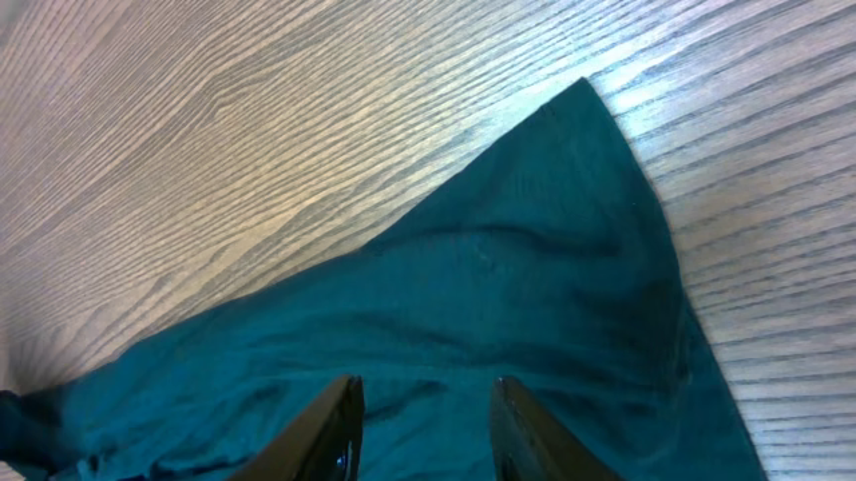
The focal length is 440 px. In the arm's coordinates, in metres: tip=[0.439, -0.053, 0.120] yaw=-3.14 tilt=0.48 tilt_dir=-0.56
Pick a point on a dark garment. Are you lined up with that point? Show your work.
Dark garment: pixel (515, 282)
Spot straight below the gripper: (527, 273)
Offset right in the picture ≈ -0.006 m
Offset up in the picture ≈ -0.006 m
Picture right, in the arm's axes = (cos(yaw), sin(yaw)) = (cos(-3.14), sin(-3.14)) = (-1.000, -0.002)
Picture up, in the arm's axes = (-sin(yaw), cos(yaw)) = (0.002, -1.000)
Move = offset right × picture right + offset up × picture up = -0.006 × (-1.000, -0.002) + (-0.006) × (0.002, -1.000) = (0.006, 0.006) m
Target = tip + move = (0.439, -0.053) + (0.006, 0.006) = (0.445, -0.047) m
Distance to move = √(0.006² + 0.006²) = 0.008 m
Lined up (within 0.02 m)? 0.008 < 0.02, so yes
